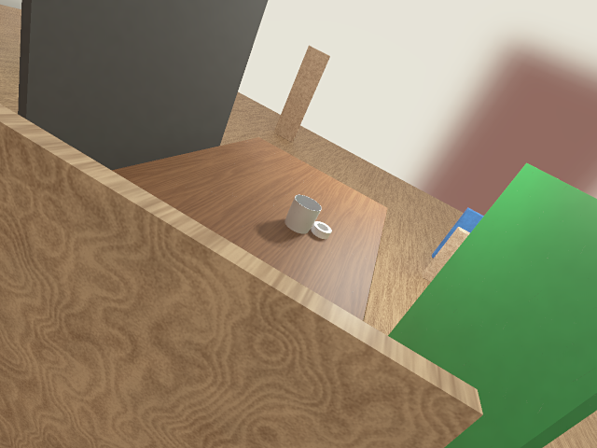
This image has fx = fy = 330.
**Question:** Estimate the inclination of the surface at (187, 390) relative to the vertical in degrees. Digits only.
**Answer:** 0

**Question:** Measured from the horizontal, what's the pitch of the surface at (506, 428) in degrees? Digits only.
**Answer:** 90

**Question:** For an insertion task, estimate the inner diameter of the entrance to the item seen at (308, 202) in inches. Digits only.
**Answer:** 2.6

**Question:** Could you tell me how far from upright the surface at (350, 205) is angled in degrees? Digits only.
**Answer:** 90

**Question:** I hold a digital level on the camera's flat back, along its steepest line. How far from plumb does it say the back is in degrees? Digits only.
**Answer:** 26

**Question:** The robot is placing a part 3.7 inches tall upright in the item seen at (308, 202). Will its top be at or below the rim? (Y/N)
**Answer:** N

